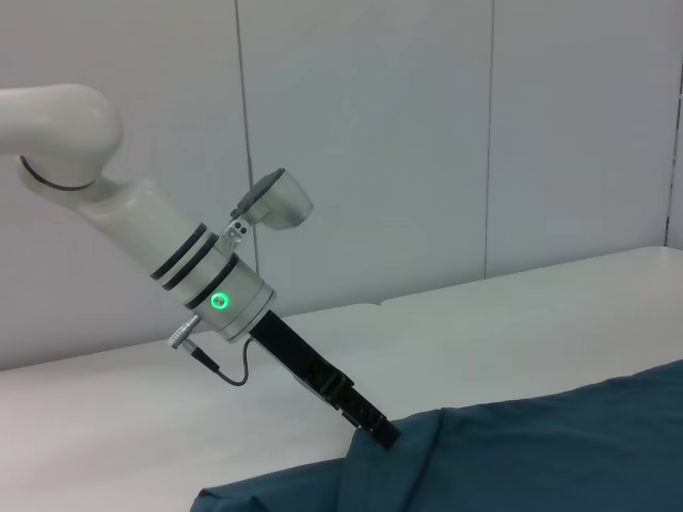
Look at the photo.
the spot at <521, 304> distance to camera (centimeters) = 94.3
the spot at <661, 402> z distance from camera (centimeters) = 62.9
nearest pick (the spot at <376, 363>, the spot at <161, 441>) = spot at <161, 441>
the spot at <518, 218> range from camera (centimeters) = 108.0
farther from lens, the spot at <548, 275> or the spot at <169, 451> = spot at <548, 275>
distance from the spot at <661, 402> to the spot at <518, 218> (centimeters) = 49.6
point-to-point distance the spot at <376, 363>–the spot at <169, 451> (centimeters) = 26.3
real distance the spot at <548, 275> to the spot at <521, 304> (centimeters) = 15.8
